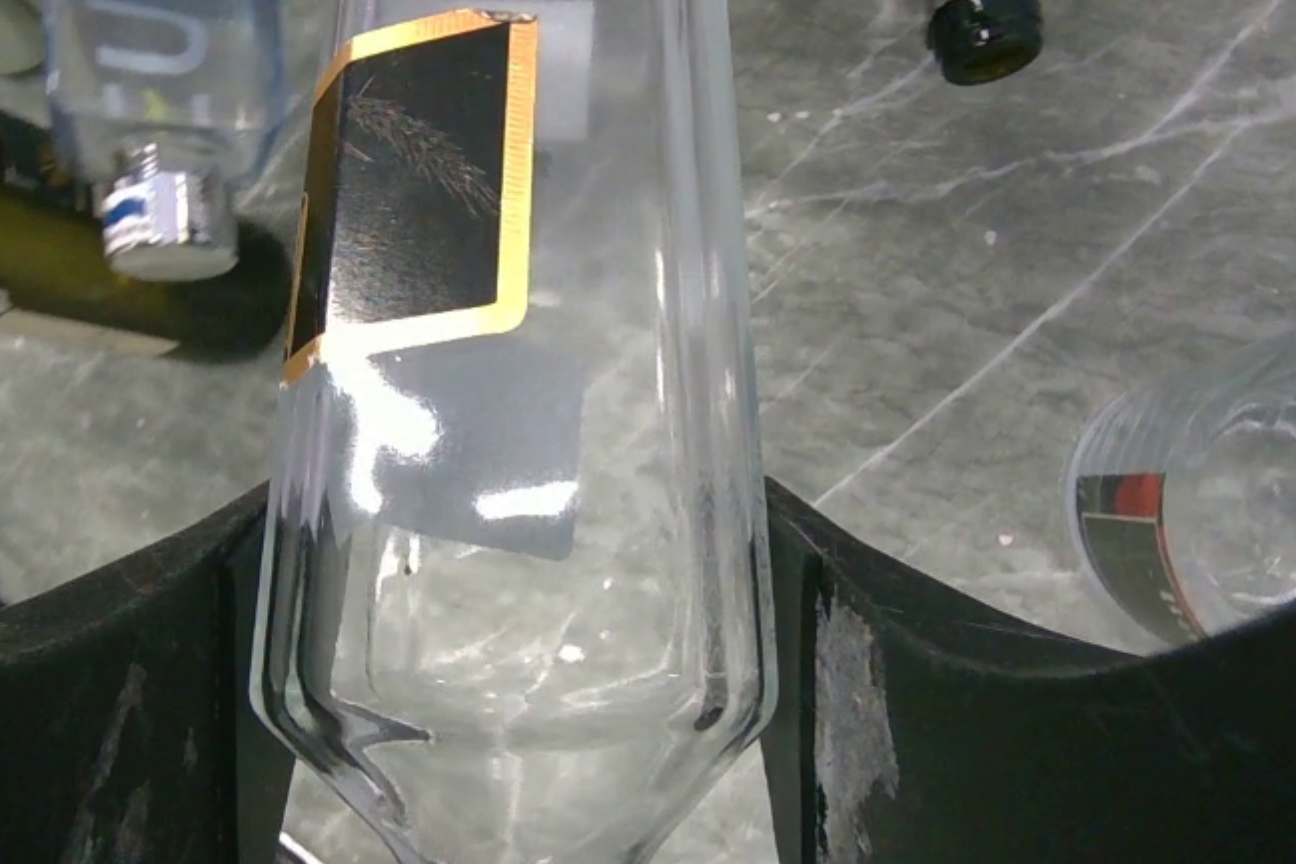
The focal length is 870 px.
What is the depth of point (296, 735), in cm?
10.1
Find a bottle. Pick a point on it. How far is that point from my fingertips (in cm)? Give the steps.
Where the fingertips would meet: pixel (539, 492), depth ≈ 14.9 cm
Bottle: pixel (512, 675), depth ≈ 10.1 cm
Forward = object depth − fingertip depth = 10.1 − 14.9 = -4.8 cm
Right of the fingertips ≈ -0.1 cm
Down from the fingertips ≈ 1.6 cm
Straight-line distance = √(forward² + right² + down²) = √((-4.8)² + (-0.1)² + 1.6²) = 5.1 cm
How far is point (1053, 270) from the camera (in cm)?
30.6
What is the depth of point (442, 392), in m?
0.109
